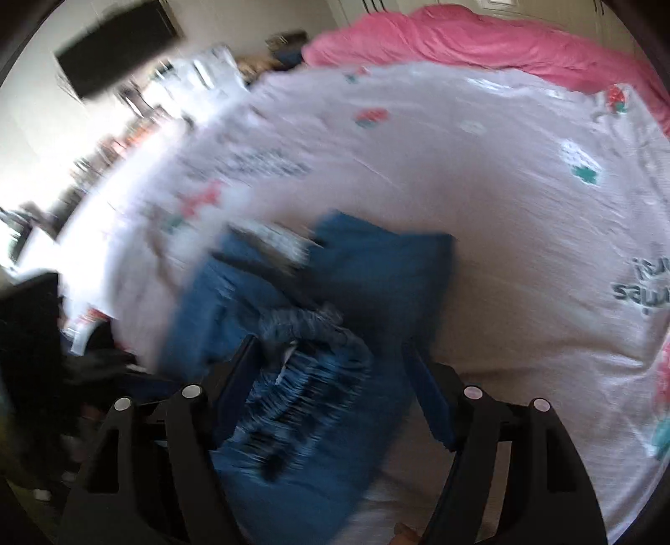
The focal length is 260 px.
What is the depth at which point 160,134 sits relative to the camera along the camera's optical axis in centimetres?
95.5

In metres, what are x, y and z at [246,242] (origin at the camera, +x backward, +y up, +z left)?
(-0.185, 0.025, 0.065)

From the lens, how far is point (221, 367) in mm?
85

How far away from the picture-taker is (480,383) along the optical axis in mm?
118

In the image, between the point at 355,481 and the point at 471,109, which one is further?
the point at 471,109

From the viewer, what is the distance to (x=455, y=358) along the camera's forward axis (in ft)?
0.43

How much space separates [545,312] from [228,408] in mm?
184

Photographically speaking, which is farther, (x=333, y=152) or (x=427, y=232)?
(x=333, y=152)

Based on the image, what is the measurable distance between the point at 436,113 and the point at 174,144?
4.336 feet

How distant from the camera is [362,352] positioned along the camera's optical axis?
120 millimetres

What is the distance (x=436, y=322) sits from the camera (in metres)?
0.14

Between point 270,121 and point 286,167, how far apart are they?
0.21m

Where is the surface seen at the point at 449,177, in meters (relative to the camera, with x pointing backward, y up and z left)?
(-0.217, 0.096, -0.113)

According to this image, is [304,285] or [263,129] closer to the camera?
[304,285]

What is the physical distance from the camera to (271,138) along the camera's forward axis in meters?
0.38

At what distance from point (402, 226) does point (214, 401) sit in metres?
0.18

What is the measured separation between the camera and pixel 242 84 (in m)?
1.24

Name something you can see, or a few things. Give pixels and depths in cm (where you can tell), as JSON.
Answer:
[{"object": "gathered waistband", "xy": [310, 377], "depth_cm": 11.2}, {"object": "wall TV", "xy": [117, 45]}]
